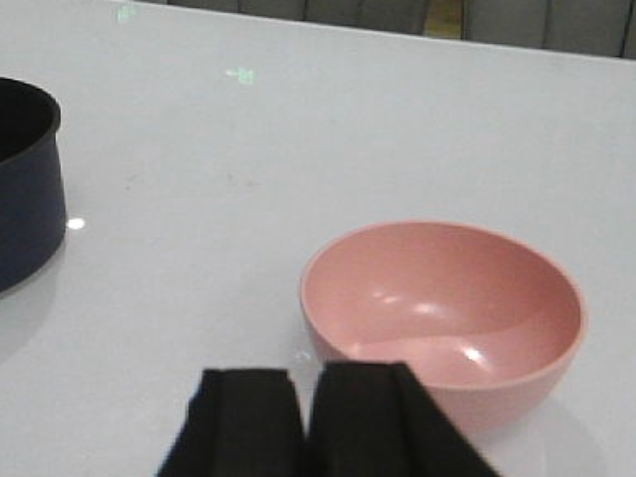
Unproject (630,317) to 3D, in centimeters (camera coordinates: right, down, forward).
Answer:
(18.0, 4.5, 47.9)

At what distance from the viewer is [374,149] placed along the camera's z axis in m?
0.659

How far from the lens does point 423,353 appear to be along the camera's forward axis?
1.416 feet

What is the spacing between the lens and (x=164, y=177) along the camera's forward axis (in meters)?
0.605

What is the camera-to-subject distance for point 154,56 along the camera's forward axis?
83.3 centimetres

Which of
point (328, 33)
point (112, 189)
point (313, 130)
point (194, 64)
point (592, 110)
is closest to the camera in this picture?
point (112, 189)

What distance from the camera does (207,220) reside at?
0.556m

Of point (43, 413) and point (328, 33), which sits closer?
point (43, 413)

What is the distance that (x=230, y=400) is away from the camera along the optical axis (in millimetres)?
106

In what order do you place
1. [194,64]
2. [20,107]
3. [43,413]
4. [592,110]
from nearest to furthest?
1. [43,413]
2. [20,107]
3. [592,110]
4. [194,64]

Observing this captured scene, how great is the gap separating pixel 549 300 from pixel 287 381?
32.6 centimetres

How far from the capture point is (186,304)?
1.555 feet

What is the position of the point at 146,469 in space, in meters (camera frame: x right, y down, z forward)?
(-0.078, 0.104, 0.368)

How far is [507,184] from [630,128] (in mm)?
165

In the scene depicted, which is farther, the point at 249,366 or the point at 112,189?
the point at 112,189

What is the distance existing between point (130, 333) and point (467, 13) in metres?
0.929

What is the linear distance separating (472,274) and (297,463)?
359 mm

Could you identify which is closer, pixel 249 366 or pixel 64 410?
pixel 64 410

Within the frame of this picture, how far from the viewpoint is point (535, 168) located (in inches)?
25.25

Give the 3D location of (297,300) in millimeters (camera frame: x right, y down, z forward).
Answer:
(-12, 37, 481)

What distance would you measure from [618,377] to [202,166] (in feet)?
1.109

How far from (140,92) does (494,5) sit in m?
0.665

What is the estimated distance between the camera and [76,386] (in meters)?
0.413
